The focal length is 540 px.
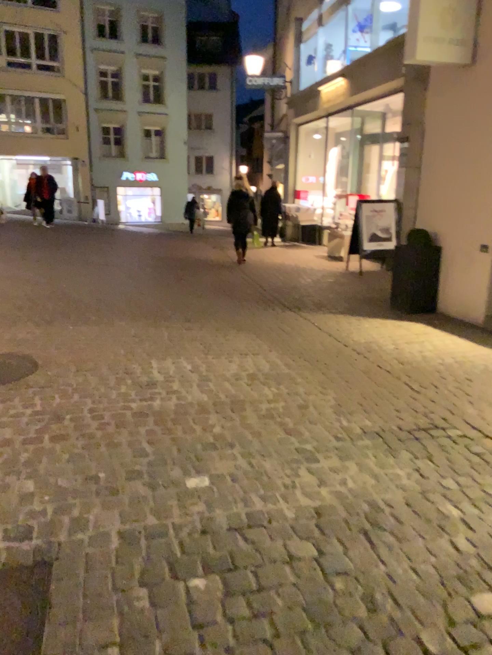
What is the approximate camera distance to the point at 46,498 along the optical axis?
220 cm

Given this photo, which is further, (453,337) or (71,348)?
(453,337)

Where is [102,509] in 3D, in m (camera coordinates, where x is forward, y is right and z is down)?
(2.13, -0.56, 0.75)

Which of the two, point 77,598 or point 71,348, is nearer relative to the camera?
point 77,598

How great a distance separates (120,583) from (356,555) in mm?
813

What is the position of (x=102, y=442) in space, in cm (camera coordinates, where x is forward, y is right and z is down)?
(270, -71, 61)

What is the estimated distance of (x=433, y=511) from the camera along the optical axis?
2.21 m

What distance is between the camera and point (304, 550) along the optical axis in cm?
192

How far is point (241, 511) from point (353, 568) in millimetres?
497

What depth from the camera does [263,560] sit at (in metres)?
1.86

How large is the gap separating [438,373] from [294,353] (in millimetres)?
1081

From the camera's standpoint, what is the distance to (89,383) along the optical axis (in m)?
3.46

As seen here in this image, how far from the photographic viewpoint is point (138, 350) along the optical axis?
4.14 meters

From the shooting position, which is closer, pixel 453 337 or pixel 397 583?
pixel 397 583

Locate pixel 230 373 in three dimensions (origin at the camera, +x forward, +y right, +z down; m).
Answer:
(3.78, -0.10, 0.37)

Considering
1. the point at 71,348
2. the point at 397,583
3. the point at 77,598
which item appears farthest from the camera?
the point at 71,348

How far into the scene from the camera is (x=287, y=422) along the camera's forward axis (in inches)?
119

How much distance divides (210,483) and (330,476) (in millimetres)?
550

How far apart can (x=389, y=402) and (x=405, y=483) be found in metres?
1.03

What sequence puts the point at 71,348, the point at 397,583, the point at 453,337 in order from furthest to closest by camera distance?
the point at 453,337
the point at 71,348
the point at 397,583

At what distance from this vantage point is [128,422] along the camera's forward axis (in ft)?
9.66

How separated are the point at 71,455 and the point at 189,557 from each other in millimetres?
958

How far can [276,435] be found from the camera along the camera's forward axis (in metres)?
2.86
